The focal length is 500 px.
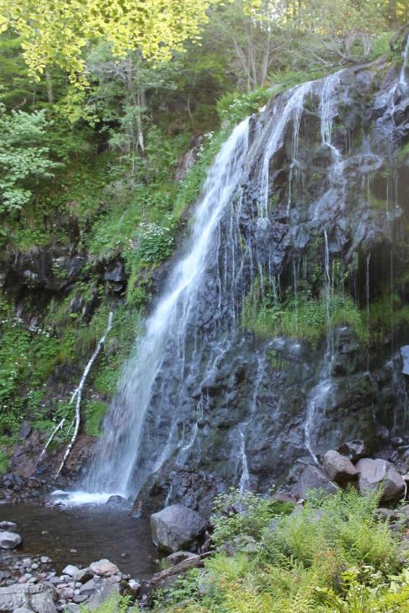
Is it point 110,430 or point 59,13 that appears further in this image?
point 110,430

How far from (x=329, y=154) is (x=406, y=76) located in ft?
7.35

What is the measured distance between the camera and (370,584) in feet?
12.3

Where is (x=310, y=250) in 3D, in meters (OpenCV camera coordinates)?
(2.16, -1.13, 10.12)

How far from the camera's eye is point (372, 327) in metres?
9.59

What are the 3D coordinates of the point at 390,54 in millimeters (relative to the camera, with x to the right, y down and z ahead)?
(4174, -5659, 11288)

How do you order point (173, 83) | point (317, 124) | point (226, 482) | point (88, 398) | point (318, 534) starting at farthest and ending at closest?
point (173, 83)
point (88, 398)
point (317, 124)
point (226, 482)
point (318, 534)

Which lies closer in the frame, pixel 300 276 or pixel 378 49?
pixel 300 276

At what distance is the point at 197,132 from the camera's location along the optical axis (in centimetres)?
1744

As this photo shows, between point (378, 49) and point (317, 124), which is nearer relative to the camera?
point (317, 124)

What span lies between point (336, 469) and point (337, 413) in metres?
1.52

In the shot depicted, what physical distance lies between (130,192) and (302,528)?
12.9 m

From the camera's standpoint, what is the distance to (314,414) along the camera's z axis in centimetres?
888

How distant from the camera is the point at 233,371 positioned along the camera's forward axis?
32.1 feet

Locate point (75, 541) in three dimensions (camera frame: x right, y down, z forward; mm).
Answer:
(-2110, 3834, 8153)

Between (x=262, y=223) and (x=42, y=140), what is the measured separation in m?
8.45

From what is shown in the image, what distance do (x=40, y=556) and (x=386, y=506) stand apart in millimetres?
5198

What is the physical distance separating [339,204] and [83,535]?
25.6ft

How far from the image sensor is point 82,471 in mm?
11707

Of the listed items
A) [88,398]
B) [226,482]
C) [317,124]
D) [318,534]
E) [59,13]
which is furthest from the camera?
[88,398]

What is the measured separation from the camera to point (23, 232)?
1514cm

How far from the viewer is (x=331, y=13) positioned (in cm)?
1450

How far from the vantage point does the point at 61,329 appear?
14527mm
